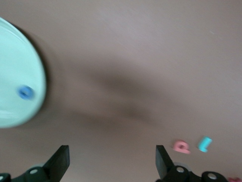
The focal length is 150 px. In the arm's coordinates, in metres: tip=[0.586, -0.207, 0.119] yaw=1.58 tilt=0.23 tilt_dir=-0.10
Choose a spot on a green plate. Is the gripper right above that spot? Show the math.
Green plate: pixel (15, 68)
Going straight down, the gripper lands at: (118, 104)
Offset right in the picture ≈ -0.184 m
Offset up in the picture ≈ 0.074 m
Picture right, in the arm's axes = (cos(yaw), sin(yaw)) = (cos(1.58), sin(1.58)) = (-0.009, 1.000)
Picture up, in the arm's axes = (-sin(yaw), cos(yaw)) = (-1.000, -0.009)
Move = offset right × picture right + offset up × picture up = -0.184 × (-0.009, 1.000) + 0.074 × (-1.000, -0.009) = (-0.072, -0.185) m
Goal = tip + move = (0.586, -0.207) + (-0.072, -0.185) = (0.514, -0.392) m
Distance to move = √((-0.072)² + (-0.185)²) = 0.199 m
Lined up (within 0.02 m)? 0.199 ≥ 0.02, so no
